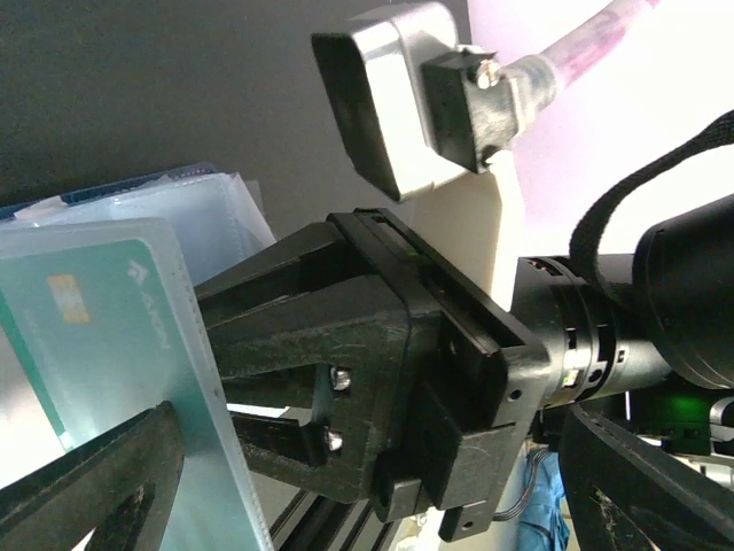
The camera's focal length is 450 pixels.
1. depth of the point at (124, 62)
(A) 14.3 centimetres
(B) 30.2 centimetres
(A)
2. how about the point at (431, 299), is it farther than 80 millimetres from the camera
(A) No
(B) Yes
(B)
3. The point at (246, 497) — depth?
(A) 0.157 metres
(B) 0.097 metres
(B)
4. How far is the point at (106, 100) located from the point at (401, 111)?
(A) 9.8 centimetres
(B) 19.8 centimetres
(A)
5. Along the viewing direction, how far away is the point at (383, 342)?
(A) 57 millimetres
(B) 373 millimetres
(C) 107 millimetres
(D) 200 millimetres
(C)
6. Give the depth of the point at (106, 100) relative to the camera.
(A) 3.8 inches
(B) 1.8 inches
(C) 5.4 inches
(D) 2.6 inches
(C)
